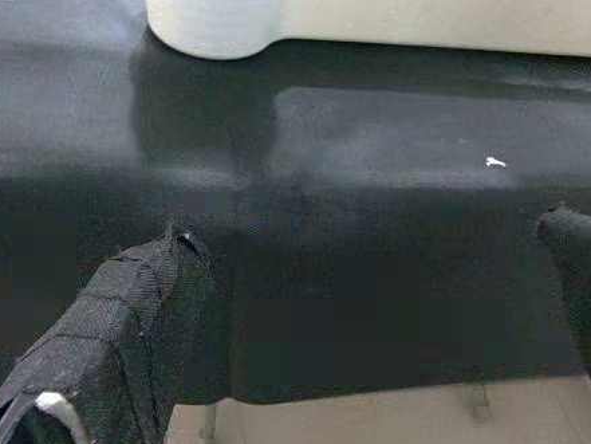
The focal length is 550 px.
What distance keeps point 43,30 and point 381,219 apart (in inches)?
5.73

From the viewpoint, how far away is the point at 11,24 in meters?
0.207

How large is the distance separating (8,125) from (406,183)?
0.133 m

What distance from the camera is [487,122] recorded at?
0.733 feet

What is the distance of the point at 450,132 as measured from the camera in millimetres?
215

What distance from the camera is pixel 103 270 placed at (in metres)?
0.086

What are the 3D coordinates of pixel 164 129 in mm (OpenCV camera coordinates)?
(-45, -32, 189)

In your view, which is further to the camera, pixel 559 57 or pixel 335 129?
pixel 559 57

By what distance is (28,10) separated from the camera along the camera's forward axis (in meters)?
0.215

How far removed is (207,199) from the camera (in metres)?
0.182

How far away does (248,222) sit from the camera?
186 millimetres

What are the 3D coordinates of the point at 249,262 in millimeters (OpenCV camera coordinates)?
(-16, 14, 193)

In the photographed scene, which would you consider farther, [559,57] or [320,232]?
[559,57]

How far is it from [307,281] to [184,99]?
7.9 cm

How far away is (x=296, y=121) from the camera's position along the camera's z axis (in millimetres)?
201

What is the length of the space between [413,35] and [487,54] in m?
0.046

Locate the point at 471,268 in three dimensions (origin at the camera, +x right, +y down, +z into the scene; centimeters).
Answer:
(6.9, 1.9, 21.2)

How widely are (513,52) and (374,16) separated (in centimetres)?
8.6

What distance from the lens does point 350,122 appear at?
207 millimetres

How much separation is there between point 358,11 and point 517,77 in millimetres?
87
